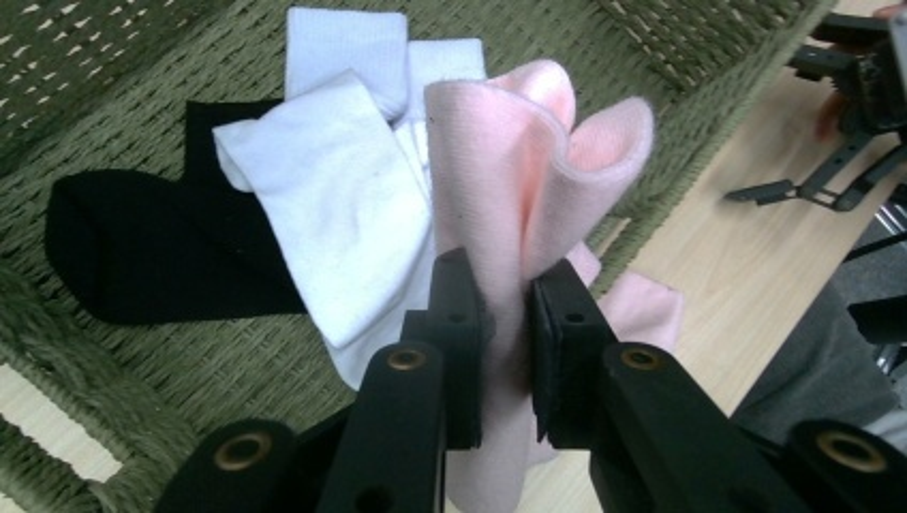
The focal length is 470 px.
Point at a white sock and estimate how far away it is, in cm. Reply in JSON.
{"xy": [339, 39], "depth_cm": 27.2}
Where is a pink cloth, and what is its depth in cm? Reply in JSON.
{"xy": [493, 142], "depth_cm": 7.9}
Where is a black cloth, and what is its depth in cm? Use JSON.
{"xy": [161, 249], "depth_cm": 23.8}
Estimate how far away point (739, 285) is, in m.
0.34
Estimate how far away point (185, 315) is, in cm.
24.5
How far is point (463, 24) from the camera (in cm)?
30.2
